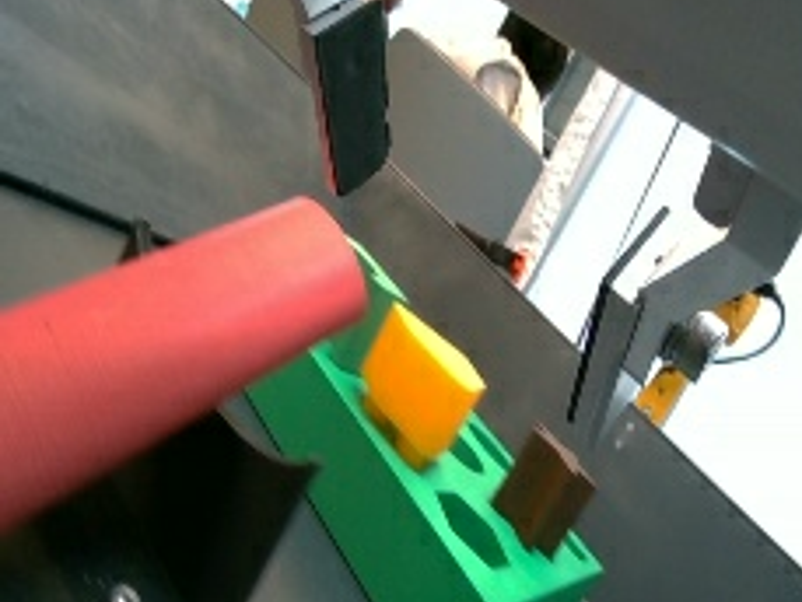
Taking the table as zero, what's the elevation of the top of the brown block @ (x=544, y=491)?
Its top is 9.9 centimetres up.
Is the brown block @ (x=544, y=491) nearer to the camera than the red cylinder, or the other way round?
The red cylinder, by the look of it.
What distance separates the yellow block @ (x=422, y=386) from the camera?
Looks like 31.5 centimetres.
